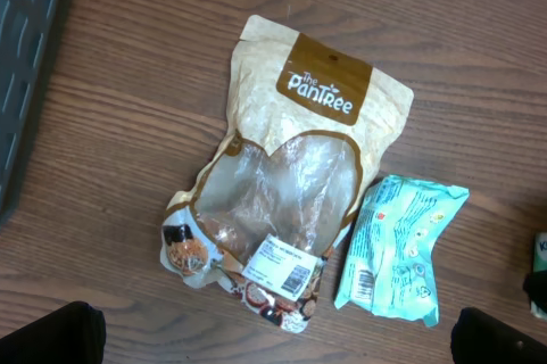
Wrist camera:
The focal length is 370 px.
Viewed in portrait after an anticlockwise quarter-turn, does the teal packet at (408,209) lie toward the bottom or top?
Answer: top
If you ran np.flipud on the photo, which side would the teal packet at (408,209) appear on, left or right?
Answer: right
